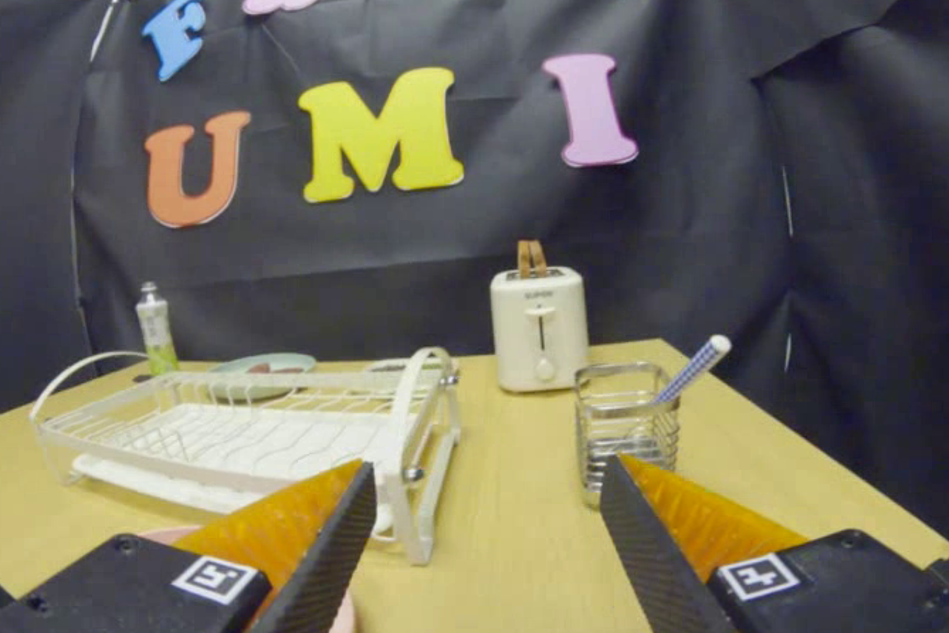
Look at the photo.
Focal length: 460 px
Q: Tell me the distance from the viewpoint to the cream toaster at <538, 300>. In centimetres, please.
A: Roughly 56.9 centimetres from the viewpoint.
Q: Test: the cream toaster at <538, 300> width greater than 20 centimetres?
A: No
